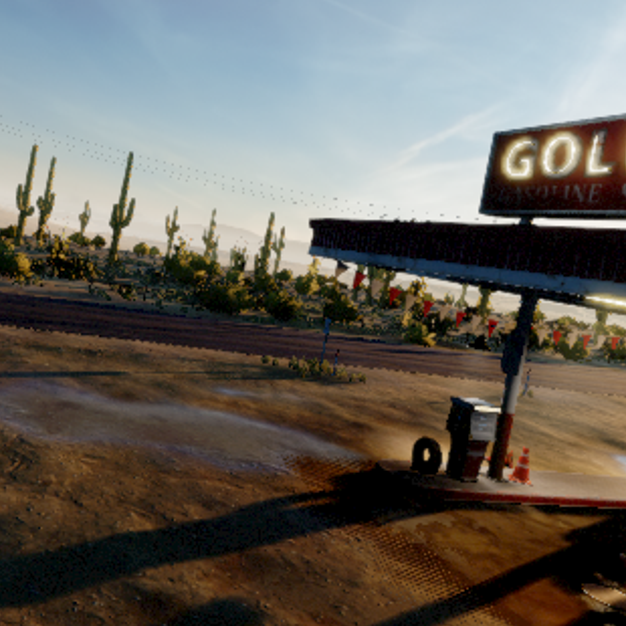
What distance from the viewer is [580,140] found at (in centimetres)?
1122

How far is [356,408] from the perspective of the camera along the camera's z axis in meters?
18.4

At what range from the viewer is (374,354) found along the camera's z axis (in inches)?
1165

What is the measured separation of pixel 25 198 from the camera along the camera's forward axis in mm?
57388

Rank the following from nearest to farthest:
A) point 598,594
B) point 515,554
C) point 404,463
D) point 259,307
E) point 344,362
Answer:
point 598,594
point 515,554
point 404,463
point 344,362
point 259,307

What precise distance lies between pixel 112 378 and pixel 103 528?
26.4 ft

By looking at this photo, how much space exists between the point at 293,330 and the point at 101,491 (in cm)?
2415

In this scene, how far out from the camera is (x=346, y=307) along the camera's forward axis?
1561 inches

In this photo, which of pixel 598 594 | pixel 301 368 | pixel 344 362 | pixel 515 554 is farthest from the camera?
pixel 344 362

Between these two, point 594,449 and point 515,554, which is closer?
point 515,554

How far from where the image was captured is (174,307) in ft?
108

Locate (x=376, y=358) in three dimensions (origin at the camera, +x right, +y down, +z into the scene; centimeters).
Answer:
(244, 185, 2821)

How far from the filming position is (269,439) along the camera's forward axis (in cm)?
1393

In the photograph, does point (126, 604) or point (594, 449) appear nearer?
point (126, 604)

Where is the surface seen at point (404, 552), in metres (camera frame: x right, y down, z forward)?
(1.21, 3.40, 9.94)

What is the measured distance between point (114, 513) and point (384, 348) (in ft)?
81.7

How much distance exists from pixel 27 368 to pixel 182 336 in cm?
905

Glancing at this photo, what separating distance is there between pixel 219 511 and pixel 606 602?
5.37 m

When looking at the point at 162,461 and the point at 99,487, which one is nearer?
the point at 99,487

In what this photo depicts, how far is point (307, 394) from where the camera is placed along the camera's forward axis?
61.6 feet

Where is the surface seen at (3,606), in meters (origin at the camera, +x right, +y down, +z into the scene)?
(-3.04, 2.87, 6.11)

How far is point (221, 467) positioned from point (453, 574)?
13.4 feet

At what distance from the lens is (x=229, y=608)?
7106 mm
